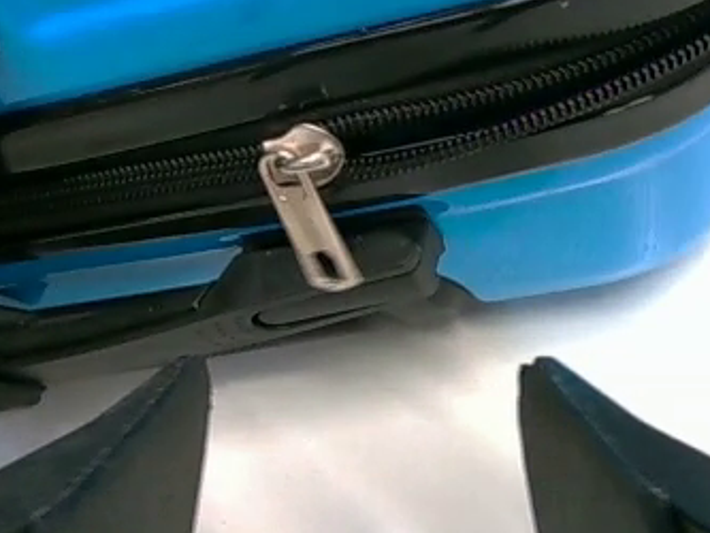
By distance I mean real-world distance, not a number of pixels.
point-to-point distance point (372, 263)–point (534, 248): 4.9cm
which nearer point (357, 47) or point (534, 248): point (357, 47)
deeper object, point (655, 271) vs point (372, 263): point (655, 271)
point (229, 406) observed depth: 27.9cm
